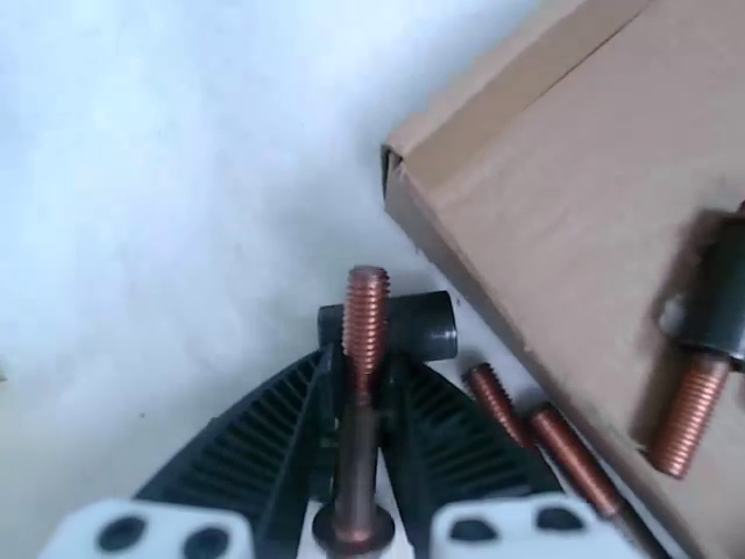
- From end to end, how long is the copper bolt at (673, 447)?
- 1.2 in.
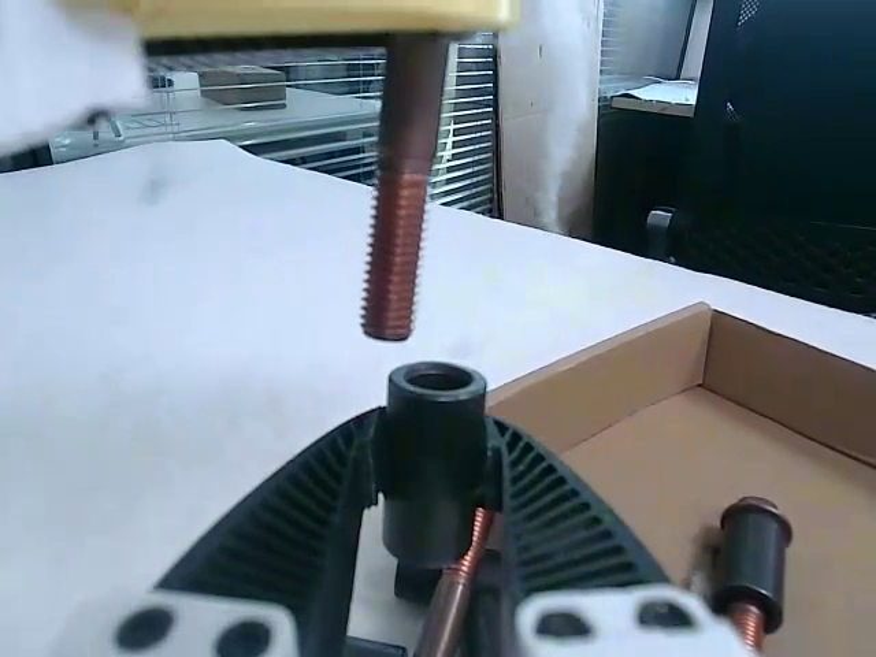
- From end to end, how long is the copper threaded shank at (415, 55)?
- 1.8 in.
